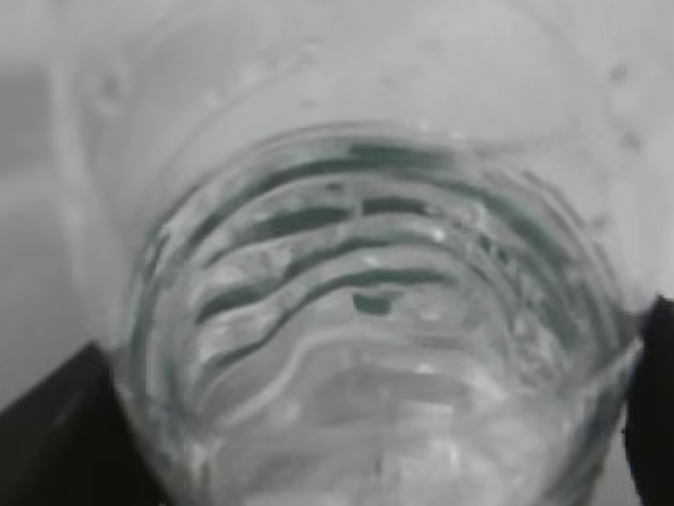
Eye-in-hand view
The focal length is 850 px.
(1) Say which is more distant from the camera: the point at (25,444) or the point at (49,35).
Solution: The point at (49,35) is the more distant one.
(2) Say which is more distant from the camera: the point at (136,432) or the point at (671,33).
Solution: The point at (671,33) is the more distant one.
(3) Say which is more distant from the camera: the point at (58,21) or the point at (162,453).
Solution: The point at (58,21) is the more distant one.
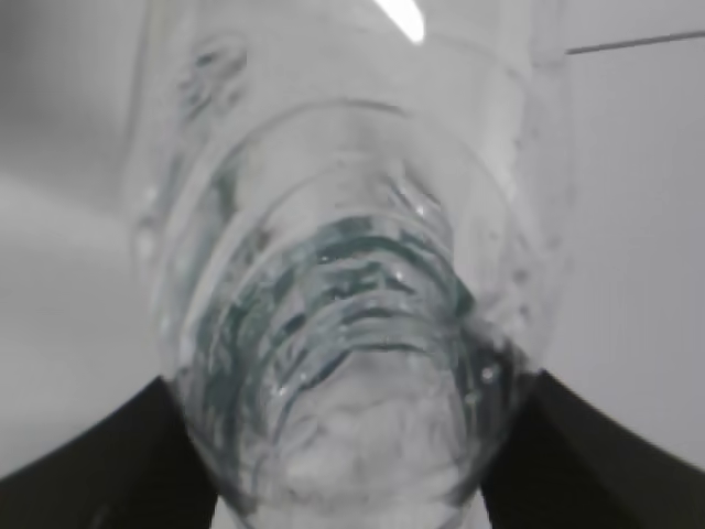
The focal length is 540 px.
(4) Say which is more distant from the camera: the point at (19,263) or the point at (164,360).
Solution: The point at (164,360) is the more distant one.
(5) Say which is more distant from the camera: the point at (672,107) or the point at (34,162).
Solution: The point at (672,107) is the more distant one.
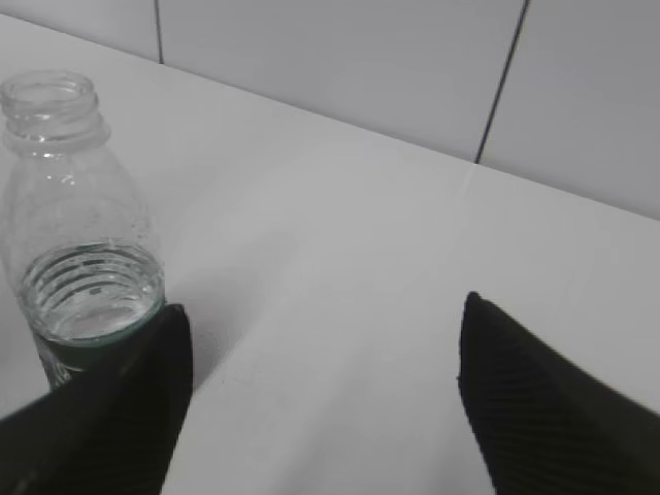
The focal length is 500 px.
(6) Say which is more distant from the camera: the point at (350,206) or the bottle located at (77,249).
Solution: The point at (350,206) is the more distant one.
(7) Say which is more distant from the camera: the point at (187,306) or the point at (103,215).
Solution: The point at (187,306) is the more distant one.
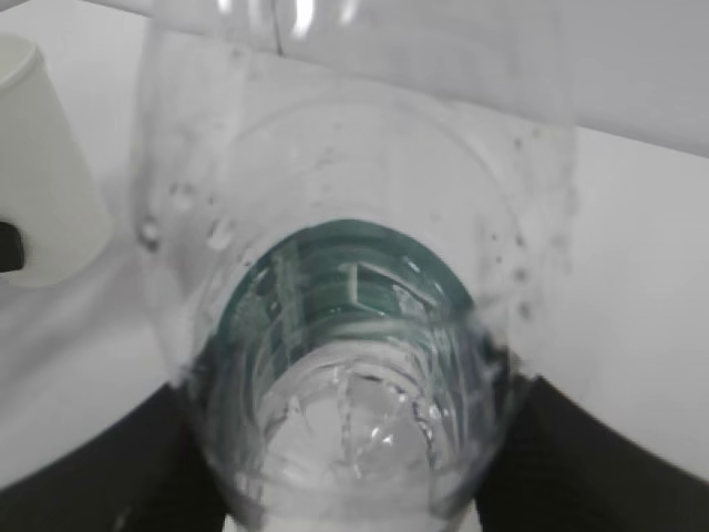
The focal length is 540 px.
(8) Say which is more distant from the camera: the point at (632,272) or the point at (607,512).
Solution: The point at (632,272) is the more distant one.
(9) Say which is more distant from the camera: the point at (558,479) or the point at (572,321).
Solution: The point at (572,321) is the more distant one.
